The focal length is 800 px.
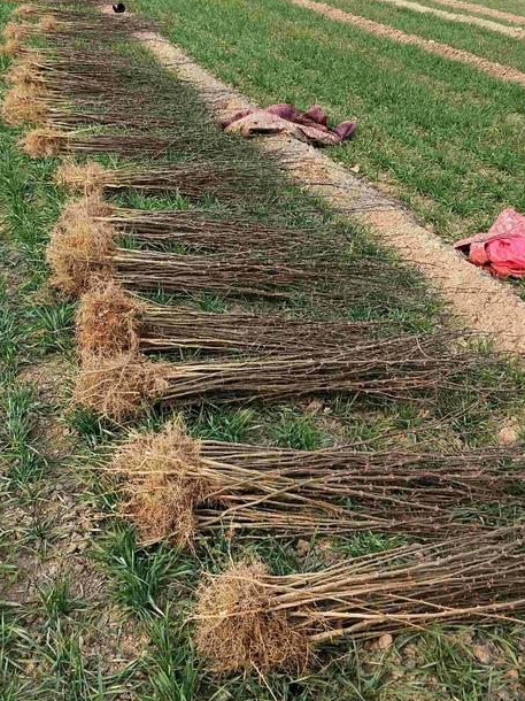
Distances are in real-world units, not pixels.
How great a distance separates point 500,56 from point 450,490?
1201 cm

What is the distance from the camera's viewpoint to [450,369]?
4.20 metres

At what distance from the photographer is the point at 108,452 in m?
3.59

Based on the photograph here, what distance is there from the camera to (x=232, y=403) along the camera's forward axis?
3.99 metres

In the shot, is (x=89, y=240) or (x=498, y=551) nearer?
(x=498, y=551)

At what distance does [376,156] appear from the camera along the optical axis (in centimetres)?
808

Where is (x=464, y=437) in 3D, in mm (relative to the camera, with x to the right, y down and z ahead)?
(982, 418, 3899)

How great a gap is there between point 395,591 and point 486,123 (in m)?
7.86

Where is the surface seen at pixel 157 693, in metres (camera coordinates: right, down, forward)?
(-0.32, 1.06, 2.52)

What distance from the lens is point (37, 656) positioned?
2691mm

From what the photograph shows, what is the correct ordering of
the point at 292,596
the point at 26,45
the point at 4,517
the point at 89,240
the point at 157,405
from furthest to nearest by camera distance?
the point at 26,45
the point at 89,240
the point at 157,405
the point at 4,517
the point at 292,596

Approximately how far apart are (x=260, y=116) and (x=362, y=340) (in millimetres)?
4655

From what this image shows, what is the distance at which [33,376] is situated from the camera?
164 inches

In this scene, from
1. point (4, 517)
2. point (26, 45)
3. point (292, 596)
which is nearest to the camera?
point (292, 596)

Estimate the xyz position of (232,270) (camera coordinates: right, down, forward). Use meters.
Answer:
(-0.19, -0.50, 4.97)

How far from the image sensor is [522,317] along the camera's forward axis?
514 cm

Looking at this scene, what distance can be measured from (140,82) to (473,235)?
487cm

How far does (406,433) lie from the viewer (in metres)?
3.89

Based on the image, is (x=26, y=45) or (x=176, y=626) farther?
(x=26, y=45)

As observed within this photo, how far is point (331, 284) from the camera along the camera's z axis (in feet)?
16.7

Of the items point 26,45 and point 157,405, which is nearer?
point 157,405

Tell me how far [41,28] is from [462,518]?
35.7 ft

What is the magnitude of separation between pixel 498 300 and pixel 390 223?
140 centimetres
